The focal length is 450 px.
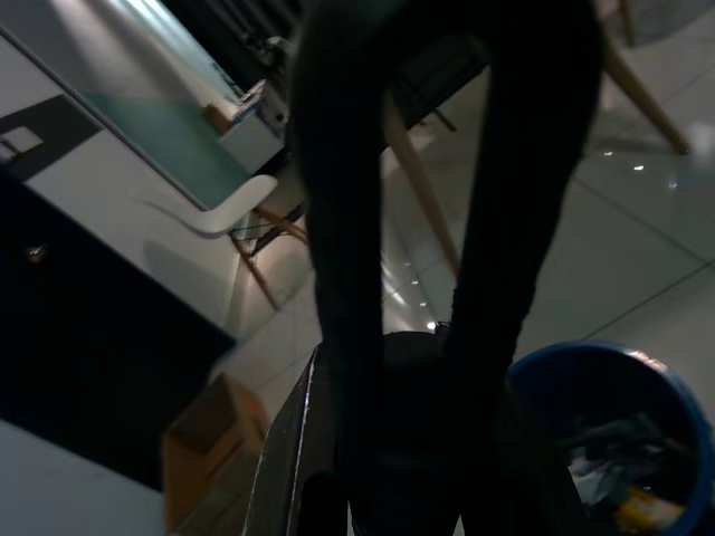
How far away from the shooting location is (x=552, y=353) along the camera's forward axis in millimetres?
653

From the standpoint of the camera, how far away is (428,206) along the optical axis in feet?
3.83

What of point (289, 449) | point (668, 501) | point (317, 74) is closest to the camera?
point (317, 74)

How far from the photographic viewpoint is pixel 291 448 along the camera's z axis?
68 mm

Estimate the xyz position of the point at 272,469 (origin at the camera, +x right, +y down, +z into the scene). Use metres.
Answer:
(-0.013, 0.031, 0.067)

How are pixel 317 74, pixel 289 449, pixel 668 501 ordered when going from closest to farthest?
pixel 317 74 → pixel 289 449 → pixel 668 501

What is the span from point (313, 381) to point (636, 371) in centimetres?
64.7

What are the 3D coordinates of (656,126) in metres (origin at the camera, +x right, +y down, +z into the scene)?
(0.721, -0.330, 1.077)

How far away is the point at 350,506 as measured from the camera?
70 mm

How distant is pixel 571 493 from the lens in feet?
0.22

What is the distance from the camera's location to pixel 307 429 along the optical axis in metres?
0.07

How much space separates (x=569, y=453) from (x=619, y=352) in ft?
0.64

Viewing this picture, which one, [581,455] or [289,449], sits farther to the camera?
[581,455]

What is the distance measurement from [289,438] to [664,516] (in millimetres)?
664

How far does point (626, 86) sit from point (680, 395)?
31.41 inches

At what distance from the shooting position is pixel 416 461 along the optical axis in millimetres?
67

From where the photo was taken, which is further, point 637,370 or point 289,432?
point 637,370

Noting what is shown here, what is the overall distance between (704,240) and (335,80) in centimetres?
113.4

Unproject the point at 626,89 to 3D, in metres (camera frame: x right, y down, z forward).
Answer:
(0.621, -0.401, 1.031)

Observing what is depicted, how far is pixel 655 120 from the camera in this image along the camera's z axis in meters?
1.06

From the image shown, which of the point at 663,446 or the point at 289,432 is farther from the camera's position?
the point at 663,446

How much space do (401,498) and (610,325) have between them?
3.341 feet

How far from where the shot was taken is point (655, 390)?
580mm
